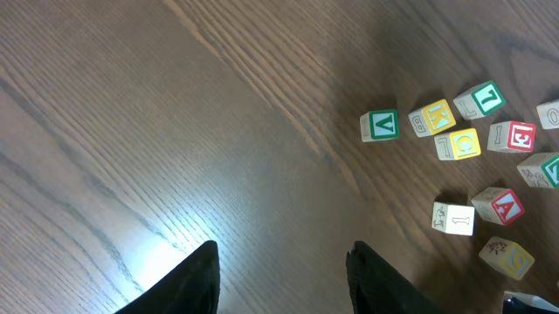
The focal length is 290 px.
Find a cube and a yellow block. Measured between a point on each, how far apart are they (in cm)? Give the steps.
Cube: pixel (480, 100), depth ≈ 30.1 cm
Yellow block: pixel (438, 113), depth ≈ 30.0 cm
Offset across the image ≈ 5.0 cm
Depth offset = 30.1 − 30.0 = 0.1 cm
Straight-line distance = √(offset across the image² + depth offset²) = √(5.0² + 0.1²) = 5.0 cm
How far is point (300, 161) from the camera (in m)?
0.32
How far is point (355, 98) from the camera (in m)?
0.33
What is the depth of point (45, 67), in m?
0.31
